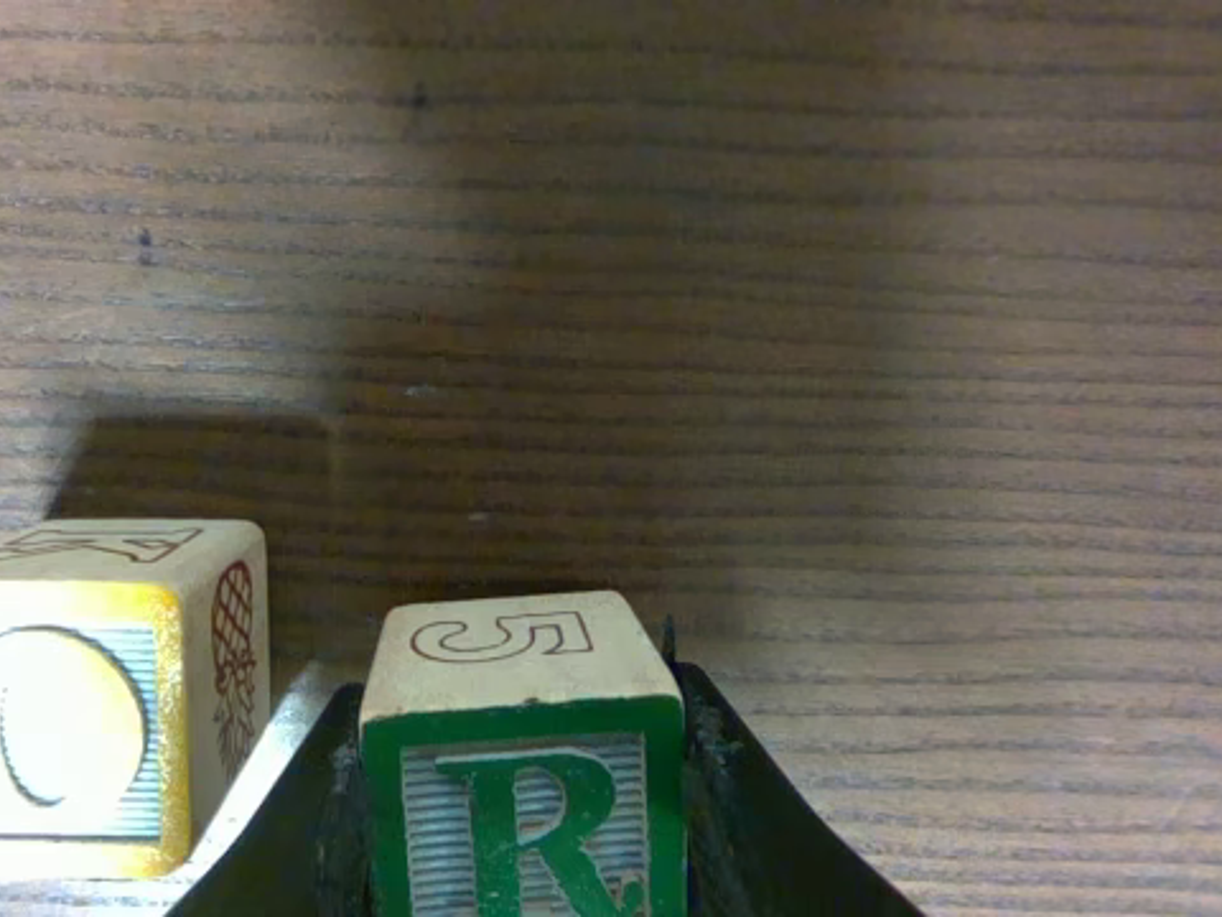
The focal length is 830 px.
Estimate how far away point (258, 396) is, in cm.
10.5
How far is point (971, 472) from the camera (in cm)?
10.8
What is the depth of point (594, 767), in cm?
7.5
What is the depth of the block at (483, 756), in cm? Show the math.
Physical span ≈ 2.9 cm
Edge pixels: (363, 758), (681, 753)
Span in pixels = √((681 − 363)² + (758 − 753)²) = 318 px
Distance from the camera = focal length × physical span ÷ span in pixels = 830 × 2.9 ÷ 318 = 7.6 cm
